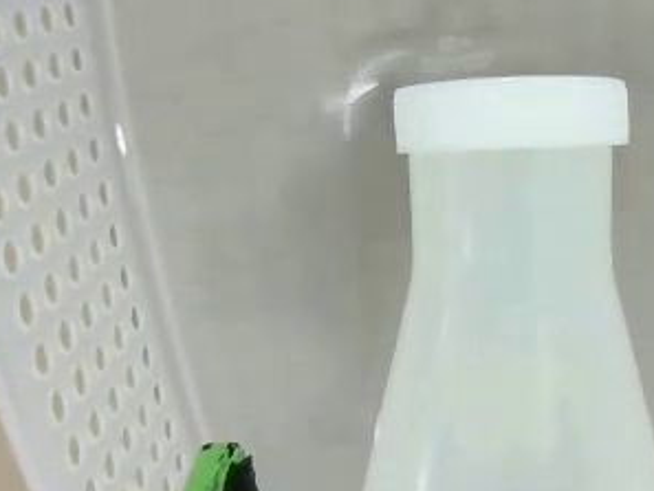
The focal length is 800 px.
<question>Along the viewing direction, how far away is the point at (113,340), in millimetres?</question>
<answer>I'd say 206 millimetres.</answer>
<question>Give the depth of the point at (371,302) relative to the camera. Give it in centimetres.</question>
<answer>Around 22.3 centimetres.</answer>
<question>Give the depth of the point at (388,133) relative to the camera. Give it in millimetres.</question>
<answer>Depth: 207 millimetres.</answer>
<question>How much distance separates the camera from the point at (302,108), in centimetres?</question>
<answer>It's about 20.7 centimetres away.</answer>
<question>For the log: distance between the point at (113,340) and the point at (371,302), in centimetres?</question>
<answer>That's roughly 7.2 centimetres.</answer>
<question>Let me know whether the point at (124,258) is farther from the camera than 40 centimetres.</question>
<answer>No</answer>
